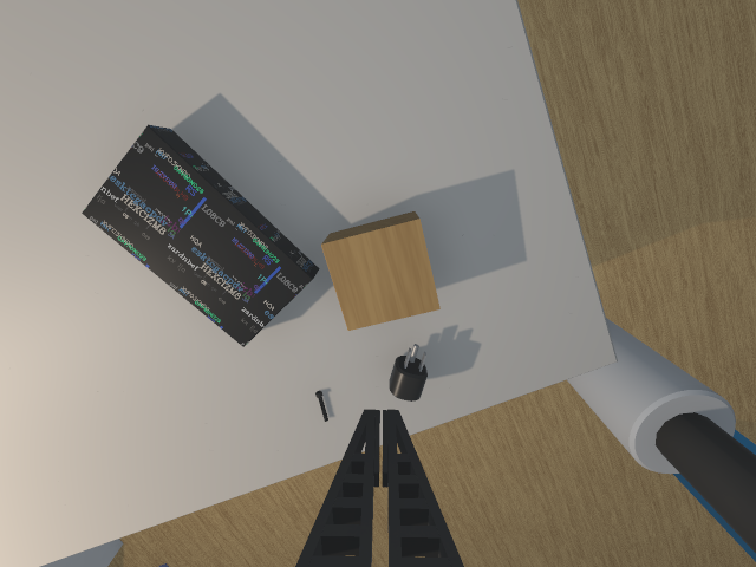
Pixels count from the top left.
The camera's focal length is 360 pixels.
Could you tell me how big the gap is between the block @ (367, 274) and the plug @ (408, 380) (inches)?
1.5 in
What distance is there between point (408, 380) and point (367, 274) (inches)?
3.8 in
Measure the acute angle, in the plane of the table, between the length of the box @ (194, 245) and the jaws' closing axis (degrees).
45 deg
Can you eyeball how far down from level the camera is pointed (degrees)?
72 deg
